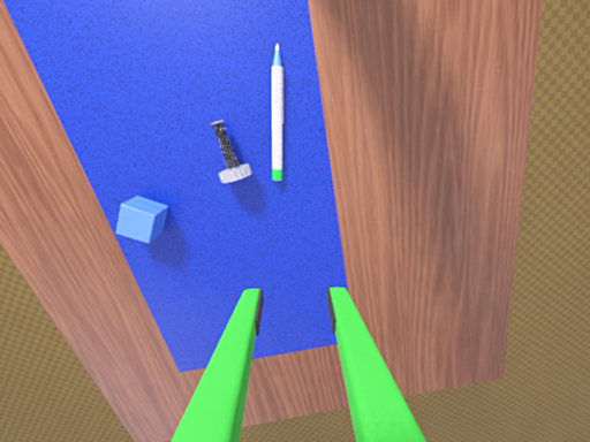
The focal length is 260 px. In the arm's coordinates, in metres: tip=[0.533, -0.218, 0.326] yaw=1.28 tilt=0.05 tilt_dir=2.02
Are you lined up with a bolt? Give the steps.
Bolt: at (228, 155)
Spot straight below the gripper: (286, 178)
Error right in the picture ≈ -0.068 m
Error up in the picture ≈ 0.034 m
Picture right, in the arm's axes = (cos(yaw), sin(yaw)) = (cos(1.28), sin(1.28)) = (0.287, 0.958)
Picture up, in the arm's axes = (-sin(yaw), cos(yaw)) = (-0.958, 0.287)
Move = error right × picture right + error up × picture up = -0.068 × (0.287, 0.958) + 0.034 × (-0.958, 0.287) = (-0.052, -0.055) m
Target = tip + move = (0.533, -0.218) + (-0.052, -0.055) = (0.481, -0.273) m
Length of the move = √((-0.052)² + (-0.055)²) = 0.076 m
Lined up (within 0.02 m)? 0.076 ≥ 0.02, so no
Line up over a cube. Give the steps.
Cube: at (141, 219)
Spot straight below the gripper: (286, 178)
Error right in the picture ≈ -0.175 m
Error up in the picture ≈ -0.035 m
Picture right, in the arm's axes = (cos(yaw), sin(yaw)) = (cos(1.28), sin(1.28)) = (0.287, 0.958)
Picture up, in the arm's axes = (-sin(yaw), cos(yaw)) = (-0.958, 0.287)
Move = error right × picture right + error up × picture up = -0.175 × (0.287, 0.958) + (-0.035) × (-0.958, 0.287) = (-0.017, -0.178) m
Target = tip + move = (0.533, -0.218) + (-0.017, -0.178) = (0.516, -0.396) m
Length of the move = √((-0.017)² + (-0.178)²) = 0.179 m
Already lined up (within 0.02 m)? 0.179 ≥ 0.02, so no
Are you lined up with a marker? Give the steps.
Marker: at (277, 116)
Spot straight below the gripper: (286, 178)
Error right in the picture ≈ -0.009 m
Error up in the picture ≈ 0.076 m
Picture right, in the arm's axes = (cos(yaw), sin(yaw)) = (cos(1.28), sin(1.28)) = (0.287, 0.958)
Picture up, in the arm's axes = (-sin(yaw), cos(yaw)) = (-0.958, 0.287)
Move = error right × picture right + error up × picture up = -0.009 × (0.287, 0.958) + 0.076 × (-0.958, 0.287) = (-0.075, 0.013) m
Target = tip + move = (0.533, -0.218) + (-0.075, 0.013) = (0.458, -0.205) m
Length of the move = √((-0.075)² + 0.013²) = 0.076 m
Lined up (within 0.02 m)? 0.076 ≥ 0.02, so no
